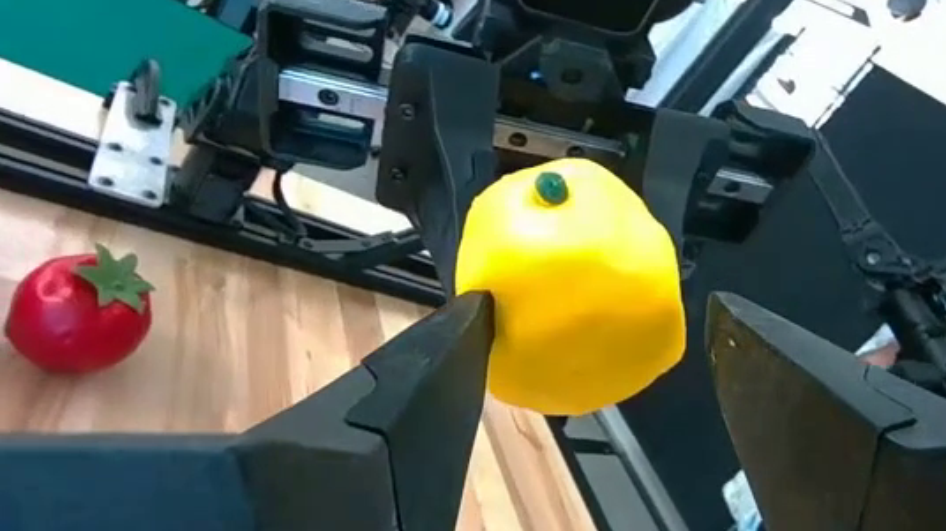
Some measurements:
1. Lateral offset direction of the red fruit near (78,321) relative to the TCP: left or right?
Left.
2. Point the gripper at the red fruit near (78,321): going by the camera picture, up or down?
Down.
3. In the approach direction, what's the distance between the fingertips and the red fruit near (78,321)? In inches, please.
About 7 inches.
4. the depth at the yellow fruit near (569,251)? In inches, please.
About 4 inches.
